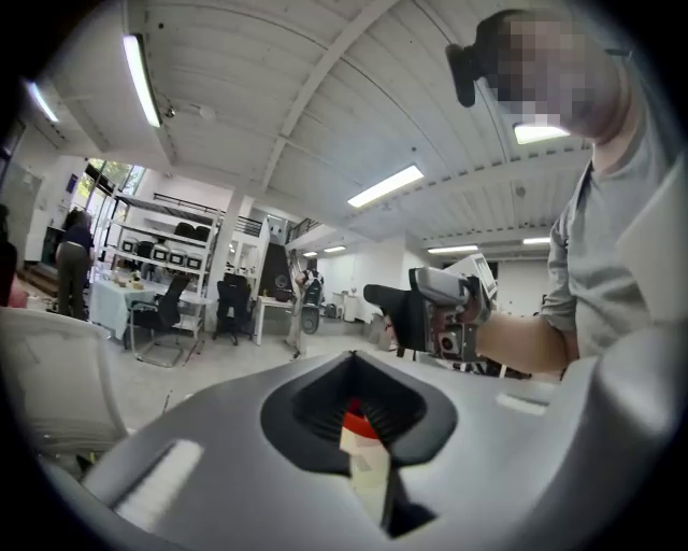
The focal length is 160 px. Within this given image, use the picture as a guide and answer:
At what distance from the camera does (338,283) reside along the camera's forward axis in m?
5.499

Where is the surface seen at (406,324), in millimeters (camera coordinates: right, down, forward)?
(85, 76, 220)

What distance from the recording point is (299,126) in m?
1.481

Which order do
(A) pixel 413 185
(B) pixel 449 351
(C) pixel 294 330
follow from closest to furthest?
(B) pixel 449 351 < (A) pixel 413 185 < (C) pixel 294 330

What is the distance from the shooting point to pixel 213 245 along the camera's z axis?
2349 mm

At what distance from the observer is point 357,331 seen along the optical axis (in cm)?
428.0

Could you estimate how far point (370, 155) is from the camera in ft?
6.029

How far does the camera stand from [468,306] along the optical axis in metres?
0.176

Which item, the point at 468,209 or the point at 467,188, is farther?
the point at 468,209

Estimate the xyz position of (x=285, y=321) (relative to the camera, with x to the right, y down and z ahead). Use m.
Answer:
(-1.377, 1.089, 3.344)

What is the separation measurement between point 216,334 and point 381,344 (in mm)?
3229

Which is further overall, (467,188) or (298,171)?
(298,171)

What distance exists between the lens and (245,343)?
7.533 feet

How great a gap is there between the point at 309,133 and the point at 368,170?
969 mm

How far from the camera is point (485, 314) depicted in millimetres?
167

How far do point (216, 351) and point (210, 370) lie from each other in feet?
1.724

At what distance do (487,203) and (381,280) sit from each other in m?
2.947
